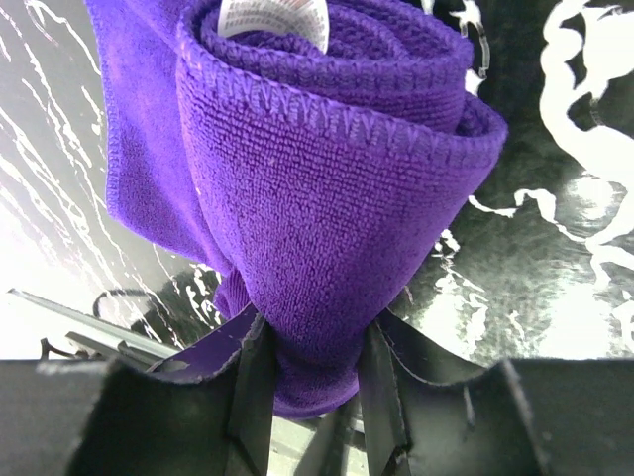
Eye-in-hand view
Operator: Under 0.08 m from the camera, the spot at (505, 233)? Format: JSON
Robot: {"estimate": false}
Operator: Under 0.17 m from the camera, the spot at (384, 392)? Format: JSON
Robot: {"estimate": true}
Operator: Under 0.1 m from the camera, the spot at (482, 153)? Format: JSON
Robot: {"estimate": true}
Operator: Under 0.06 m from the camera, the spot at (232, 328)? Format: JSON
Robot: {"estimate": false}
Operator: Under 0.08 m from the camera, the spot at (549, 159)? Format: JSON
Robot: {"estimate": false}
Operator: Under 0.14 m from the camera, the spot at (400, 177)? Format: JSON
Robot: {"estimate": true}
